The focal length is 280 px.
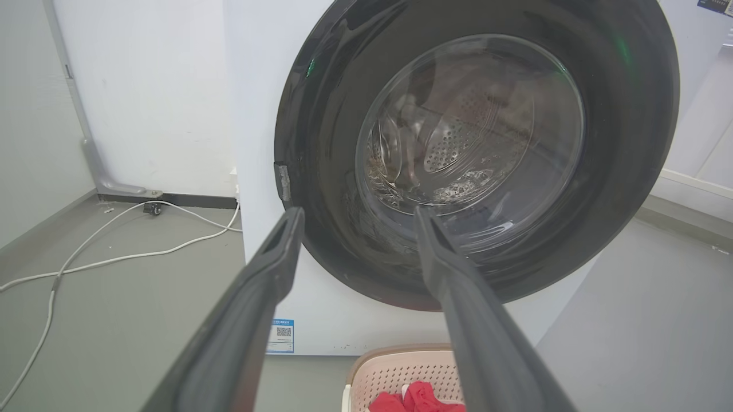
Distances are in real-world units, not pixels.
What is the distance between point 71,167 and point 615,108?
139.6 centimetres

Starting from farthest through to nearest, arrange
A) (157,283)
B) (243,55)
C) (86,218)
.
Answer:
(86,218) > (157,283) > (243,55)

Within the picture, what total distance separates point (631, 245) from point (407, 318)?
1.195m

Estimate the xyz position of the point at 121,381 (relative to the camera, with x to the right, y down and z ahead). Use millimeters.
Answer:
(-495, 375, 535)

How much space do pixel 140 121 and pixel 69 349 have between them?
2.253 ft

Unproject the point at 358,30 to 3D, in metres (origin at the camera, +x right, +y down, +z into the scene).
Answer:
(-0.007, -0.169, 0.282)

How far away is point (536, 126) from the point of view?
394 mm

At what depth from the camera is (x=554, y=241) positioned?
42.4cm

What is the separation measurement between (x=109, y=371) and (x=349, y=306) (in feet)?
1.741

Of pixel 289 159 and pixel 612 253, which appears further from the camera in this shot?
pixel 612 253

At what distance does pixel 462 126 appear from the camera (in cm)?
41.1

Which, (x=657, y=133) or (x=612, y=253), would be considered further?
(x=612, y=253)

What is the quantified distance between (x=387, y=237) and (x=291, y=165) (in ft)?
0.591

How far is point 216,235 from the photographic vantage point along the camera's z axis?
0.963 m

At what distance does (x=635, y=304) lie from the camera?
0.843m

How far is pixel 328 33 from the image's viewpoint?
279mm

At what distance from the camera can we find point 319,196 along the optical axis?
1.207 feet

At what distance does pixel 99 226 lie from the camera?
0.935 m

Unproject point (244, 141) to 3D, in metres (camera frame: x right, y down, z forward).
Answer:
(-0.152, -0.071, 0.351)

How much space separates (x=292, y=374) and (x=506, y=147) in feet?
1.986

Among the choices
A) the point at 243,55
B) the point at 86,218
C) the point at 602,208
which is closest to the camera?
the point at 243,55

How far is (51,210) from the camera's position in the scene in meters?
0.844

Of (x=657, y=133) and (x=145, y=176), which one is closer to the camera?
(x=657, y=133)
